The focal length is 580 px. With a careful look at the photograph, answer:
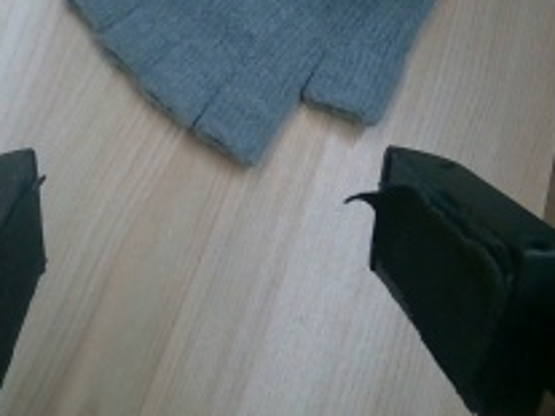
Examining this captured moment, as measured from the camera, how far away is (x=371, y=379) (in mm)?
196

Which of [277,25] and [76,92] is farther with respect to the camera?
[277,25]

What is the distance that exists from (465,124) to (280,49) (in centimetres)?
7.5

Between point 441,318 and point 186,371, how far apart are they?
0.356 feet

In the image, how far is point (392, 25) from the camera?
0.24 meters

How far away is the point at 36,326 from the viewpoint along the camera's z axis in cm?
17.1

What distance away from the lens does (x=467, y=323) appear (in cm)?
8.6

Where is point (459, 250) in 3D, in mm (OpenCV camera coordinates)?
(25, 6, 86)

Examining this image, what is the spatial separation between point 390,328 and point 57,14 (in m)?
0.16

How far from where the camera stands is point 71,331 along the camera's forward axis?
0.17m

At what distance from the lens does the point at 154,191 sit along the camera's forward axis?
0.19 metres

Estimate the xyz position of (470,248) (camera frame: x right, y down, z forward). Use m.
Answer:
(0.025, 0.005, 0.084)

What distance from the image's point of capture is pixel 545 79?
0.816 feet

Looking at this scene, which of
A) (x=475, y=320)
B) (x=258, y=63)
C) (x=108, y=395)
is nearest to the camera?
(x=475, y=320)

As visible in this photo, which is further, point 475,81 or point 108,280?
point 475,81

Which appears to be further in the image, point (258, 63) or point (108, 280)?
point (258, 63)

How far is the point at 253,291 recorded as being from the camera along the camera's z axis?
0.634 ft

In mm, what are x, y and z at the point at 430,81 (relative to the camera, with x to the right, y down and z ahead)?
(56, -48, 234)

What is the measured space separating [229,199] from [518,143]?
0.374 ft

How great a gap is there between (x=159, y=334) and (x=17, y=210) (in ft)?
0.34

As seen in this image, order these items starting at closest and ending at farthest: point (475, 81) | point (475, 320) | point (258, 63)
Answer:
1. point (475, 320)
2. point (258, 63)
3. point (475, 81)

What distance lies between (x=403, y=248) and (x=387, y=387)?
0.358 ft

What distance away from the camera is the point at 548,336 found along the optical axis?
0.268ft
